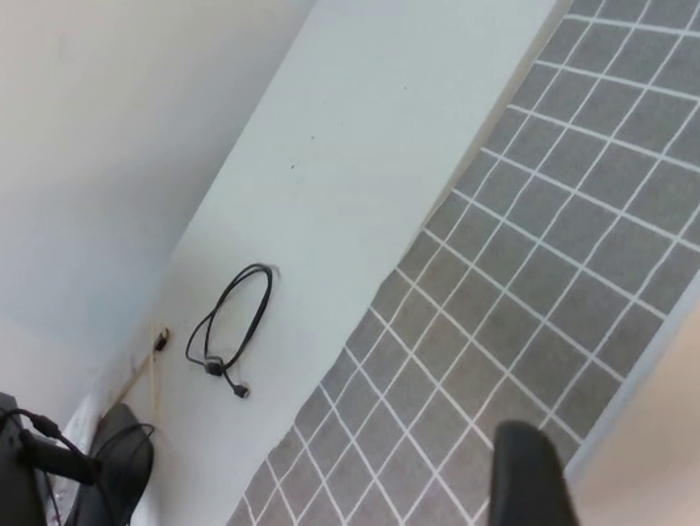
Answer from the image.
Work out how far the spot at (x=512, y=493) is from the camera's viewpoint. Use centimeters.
9.2 centimetres.
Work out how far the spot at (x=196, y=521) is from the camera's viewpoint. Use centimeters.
68.5 centimetres.
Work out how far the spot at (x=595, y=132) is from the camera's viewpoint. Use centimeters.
46.9 centimetres.
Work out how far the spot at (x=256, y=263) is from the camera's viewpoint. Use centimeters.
79.6 centimetres.
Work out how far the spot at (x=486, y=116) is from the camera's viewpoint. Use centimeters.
56.6 centimetres.
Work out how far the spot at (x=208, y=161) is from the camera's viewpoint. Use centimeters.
111.5 centimetres.
